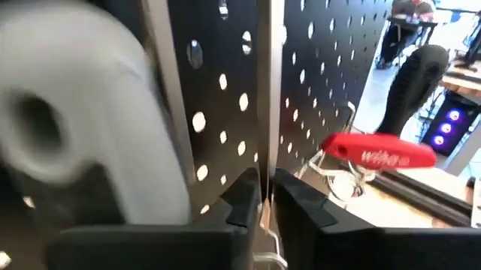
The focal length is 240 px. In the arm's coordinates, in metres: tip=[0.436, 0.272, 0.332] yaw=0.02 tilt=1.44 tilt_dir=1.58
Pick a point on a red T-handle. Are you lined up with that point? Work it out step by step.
Red T-handle: at (379, 150)
Where the gripper would land if it went straight down: (265, 179)
Gap right in the image ≈ 0.083 m
Gap up in the image ≈ 0.053 m
Image right, in the arm's axes = (cos(yaw), sin(yaw)) = (cos(0.02), sin(0.02)) = (1.000, 0.020)
Image up, in the arm's axes = (-sin(yaw), cos(yaw)) = (-0.020, 1.000)
Move = gap right * image right + gap up * image up = 0.083 * (1.000, 0.020) + 0.053 * (-0.020, 1.000) = (0.082, 0.055) m
New position = tip + move = (0.436, 0.272) + (0.082, 0.055) = (0.518, 0.327) m
Distance to move = sqrt(0.082^2 + 0.055^2) = 0.099 m
Lined up (within 0.02 m)? 0.099 >= 0.02, so no
